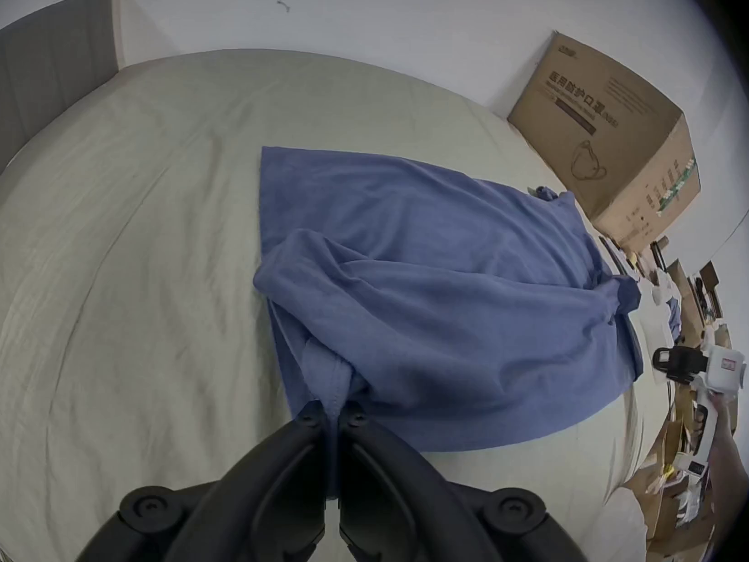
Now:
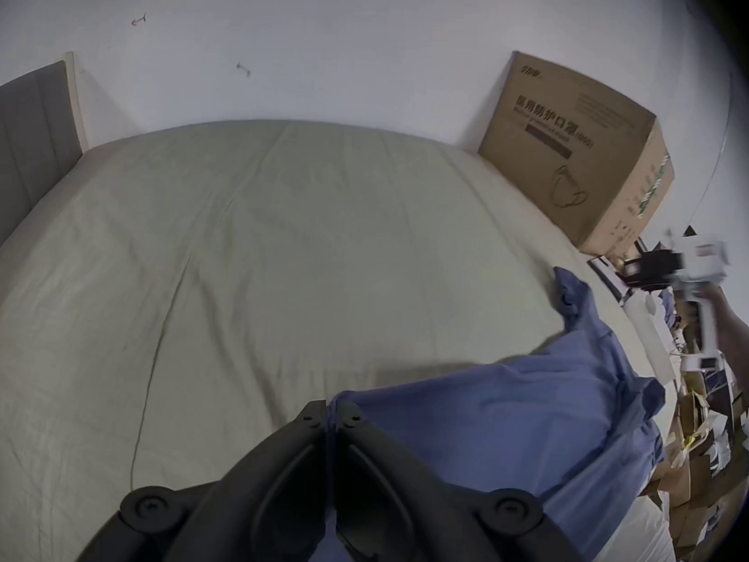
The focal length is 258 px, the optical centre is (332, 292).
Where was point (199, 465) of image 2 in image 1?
[158, 262]
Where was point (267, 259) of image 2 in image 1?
[272, 131]
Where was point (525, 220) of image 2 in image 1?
[538, 176]
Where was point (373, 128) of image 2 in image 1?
[403, 74]
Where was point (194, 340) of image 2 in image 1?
[191, 173]
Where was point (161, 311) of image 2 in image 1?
[169, 157]
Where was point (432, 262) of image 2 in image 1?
[429, 164]
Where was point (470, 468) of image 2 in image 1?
[435, 324]
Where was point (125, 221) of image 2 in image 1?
[153, 107]
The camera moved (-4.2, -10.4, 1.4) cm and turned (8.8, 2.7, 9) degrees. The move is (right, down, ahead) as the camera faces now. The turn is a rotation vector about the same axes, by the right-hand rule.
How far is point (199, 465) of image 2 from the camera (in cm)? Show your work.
Match in image 1: (158, 262)
Lens distortion: too large to triangulate
Depth ≈ 14.7 cm
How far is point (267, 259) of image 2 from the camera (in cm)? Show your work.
Match in image 1: (272, 131)
Lens distortion: too large to triangulate
Depth ≈ 28.7 cm
